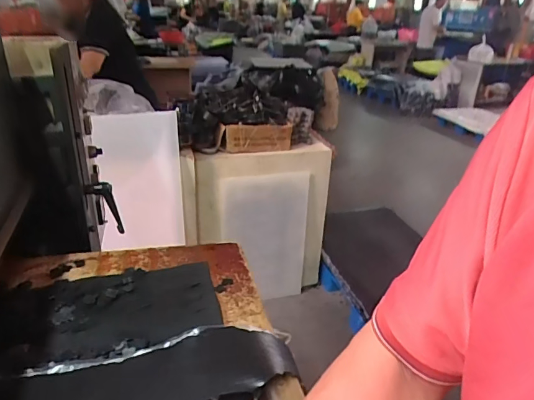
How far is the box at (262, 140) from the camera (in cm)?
169.5
